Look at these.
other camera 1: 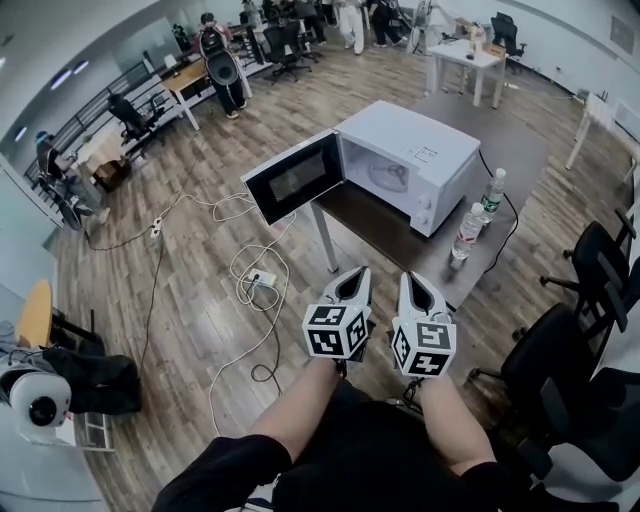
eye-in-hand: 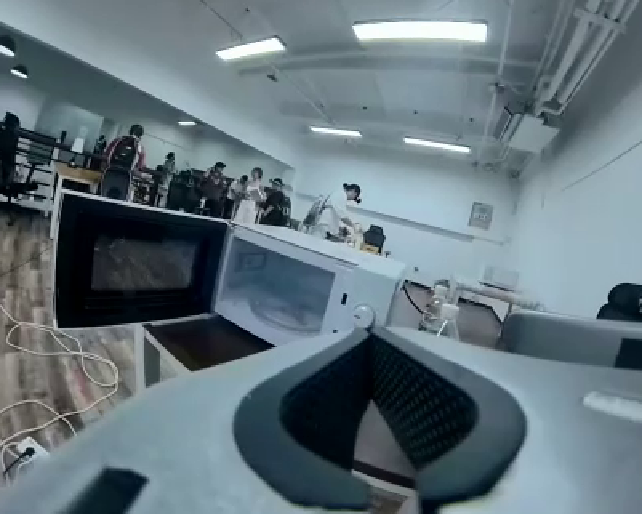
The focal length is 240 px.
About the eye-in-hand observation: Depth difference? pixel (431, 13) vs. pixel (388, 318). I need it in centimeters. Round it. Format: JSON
{"result_cm": 131}
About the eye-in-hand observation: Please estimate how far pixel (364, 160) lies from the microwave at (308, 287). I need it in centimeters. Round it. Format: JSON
{"result_cm": 535}
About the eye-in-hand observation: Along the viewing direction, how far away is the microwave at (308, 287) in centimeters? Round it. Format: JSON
{"result_cm": 81}
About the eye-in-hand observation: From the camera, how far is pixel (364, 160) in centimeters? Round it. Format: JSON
{"result_cm": 546}
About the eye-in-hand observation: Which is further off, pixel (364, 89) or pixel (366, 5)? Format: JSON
{"result": "pixel (364, 89)"}
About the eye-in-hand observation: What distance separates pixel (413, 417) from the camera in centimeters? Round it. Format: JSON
{"result_cm": 9}
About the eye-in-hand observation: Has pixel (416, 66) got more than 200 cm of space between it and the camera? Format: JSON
{"result": true}
